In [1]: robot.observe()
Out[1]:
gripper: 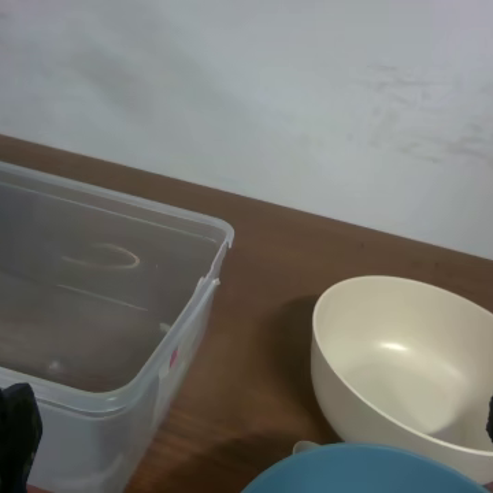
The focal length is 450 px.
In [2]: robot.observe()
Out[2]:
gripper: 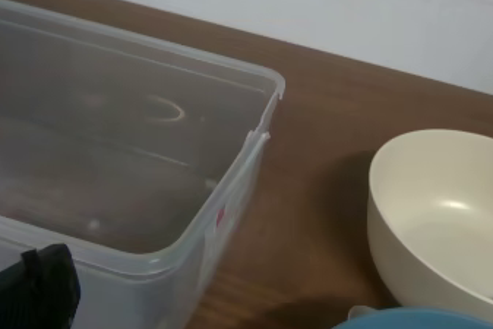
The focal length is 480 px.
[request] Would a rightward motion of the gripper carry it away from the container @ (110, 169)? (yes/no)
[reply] yes
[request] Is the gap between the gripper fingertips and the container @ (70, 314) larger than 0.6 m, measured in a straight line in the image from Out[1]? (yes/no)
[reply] no
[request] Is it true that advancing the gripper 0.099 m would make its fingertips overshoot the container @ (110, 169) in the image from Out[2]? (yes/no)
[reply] no
